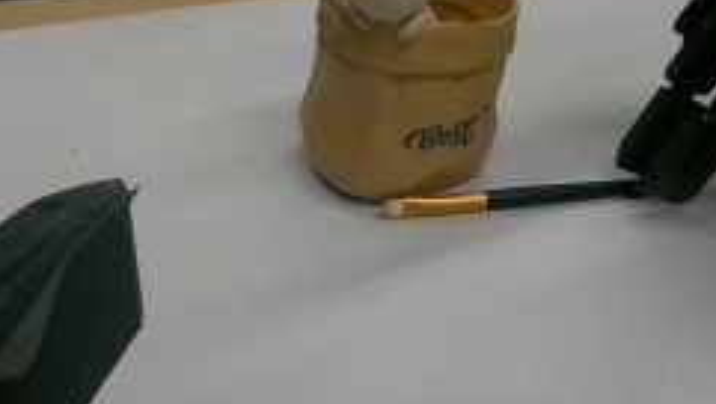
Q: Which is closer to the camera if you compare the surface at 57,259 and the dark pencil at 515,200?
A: The surface at 57,259.
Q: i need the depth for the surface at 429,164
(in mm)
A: Around 254 millimetres.
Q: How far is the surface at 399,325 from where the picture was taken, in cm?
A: Around 21.4 centimetres.
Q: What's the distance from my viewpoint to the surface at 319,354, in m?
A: Around 0.203 metres.
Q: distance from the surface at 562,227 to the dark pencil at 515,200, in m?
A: Around 0.022 metres.
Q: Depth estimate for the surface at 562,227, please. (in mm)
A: Around 260 millimetres.
